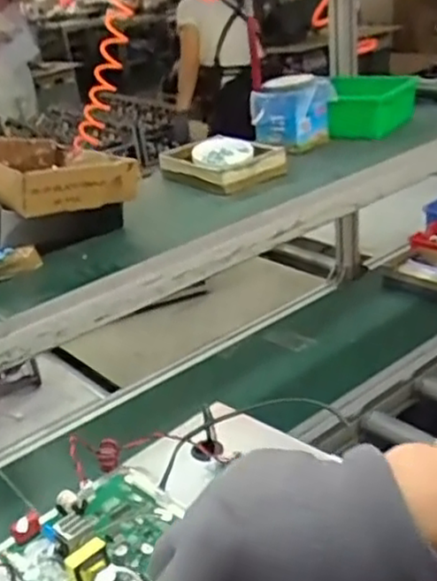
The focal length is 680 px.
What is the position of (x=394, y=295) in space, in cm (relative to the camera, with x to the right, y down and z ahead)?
(40.7, 1.4, 159.1)

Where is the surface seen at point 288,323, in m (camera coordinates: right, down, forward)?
(0.154, 0.075, 1.500)

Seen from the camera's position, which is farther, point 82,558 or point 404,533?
point 82,558

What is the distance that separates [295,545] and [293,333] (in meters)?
1.193

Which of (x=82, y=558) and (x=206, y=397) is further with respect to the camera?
(x=206, y=397)

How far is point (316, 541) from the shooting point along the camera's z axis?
266 millimetres

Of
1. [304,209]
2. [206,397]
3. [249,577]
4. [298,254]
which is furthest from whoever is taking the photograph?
[298,254]

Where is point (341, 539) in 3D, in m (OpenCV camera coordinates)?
(0.049, 0.100, 0.266)

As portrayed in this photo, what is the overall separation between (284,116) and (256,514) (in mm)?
1003

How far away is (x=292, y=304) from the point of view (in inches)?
64.24

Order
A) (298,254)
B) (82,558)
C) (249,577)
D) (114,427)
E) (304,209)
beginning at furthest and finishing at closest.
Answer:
(298,254)
(114,427)
(304,209)
(82,558)
(249,577)

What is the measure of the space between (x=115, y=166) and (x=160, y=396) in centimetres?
58.0

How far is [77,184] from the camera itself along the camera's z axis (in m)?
0.848

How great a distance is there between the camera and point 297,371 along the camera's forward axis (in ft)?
4.702

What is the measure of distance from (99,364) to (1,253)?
608 mm

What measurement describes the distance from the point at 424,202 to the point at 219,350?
2.483 ft

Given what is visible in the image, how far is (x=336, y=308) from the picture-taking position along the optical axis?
156.9cm

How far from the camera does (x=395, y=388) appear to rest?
1.296 m

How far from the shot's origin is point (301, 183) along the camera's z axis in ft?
3.717

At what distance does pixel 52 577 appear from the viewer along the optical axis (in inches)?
18.52

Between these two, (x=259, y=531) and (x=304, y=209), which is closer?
(x=259, y=531)

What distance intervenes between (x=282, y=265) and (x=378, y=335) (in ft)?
1.206

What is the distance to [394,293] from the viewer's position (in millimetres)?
1599
